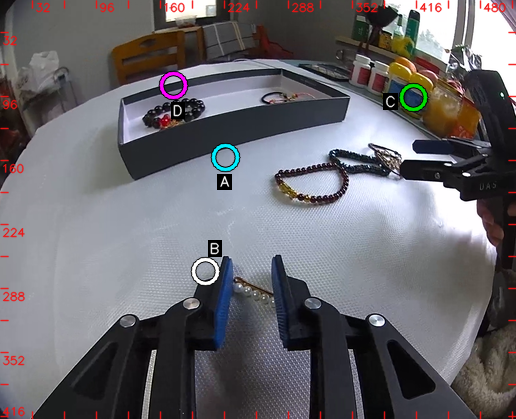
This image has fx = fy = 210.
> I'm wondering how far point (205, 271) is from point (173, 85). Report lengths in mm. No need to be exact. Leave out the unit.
289
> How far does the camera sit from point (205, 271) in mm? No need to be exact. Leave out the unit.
127
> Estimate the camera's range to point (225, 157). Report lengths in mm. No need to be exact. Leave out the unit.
204
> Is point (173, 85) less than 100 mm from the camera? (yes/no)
No.
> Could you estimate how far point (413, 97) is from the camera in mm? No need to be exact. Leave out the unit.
342
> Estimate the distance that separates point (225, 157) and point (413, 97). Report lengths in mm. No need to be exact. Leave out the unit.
463
